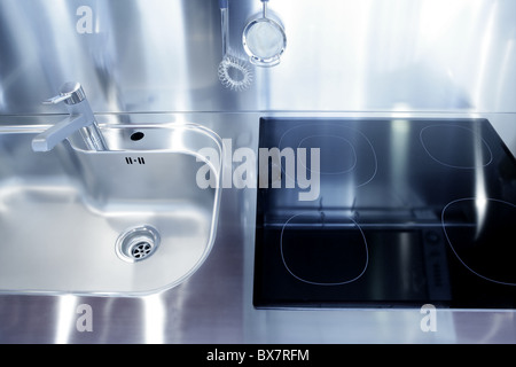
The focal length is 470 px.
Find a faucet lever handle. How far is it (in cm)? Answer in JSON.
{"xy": [68, 94], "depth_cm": 99.1}
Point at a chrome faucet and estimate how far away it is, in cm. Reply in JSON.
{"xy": [71, 122], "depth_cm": 99.7}
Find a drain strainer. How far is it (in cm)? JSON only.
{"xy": [138, 243], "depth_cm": 112.9}
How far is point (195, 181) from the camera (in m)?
1.13
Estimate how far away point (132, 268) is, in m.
1.07
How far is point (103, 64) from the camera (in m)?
1.09
